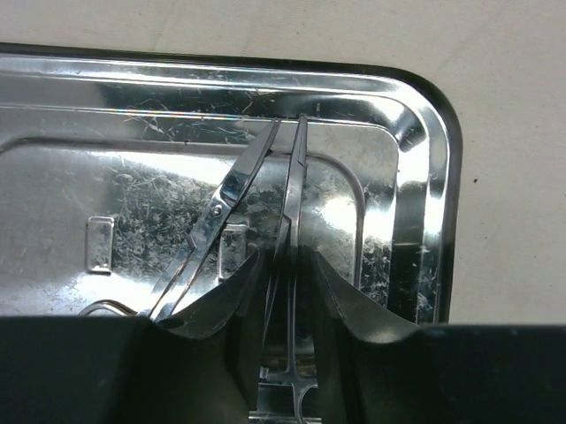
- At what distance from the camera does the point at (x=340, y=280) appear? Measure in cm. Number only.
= 10.6
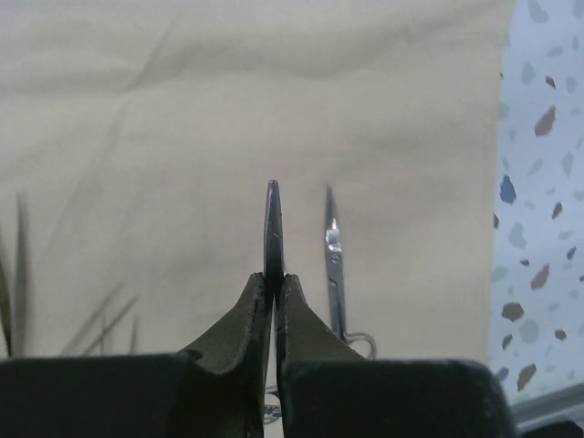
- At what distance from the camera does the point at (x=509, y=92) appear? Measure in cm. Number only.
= 23.7
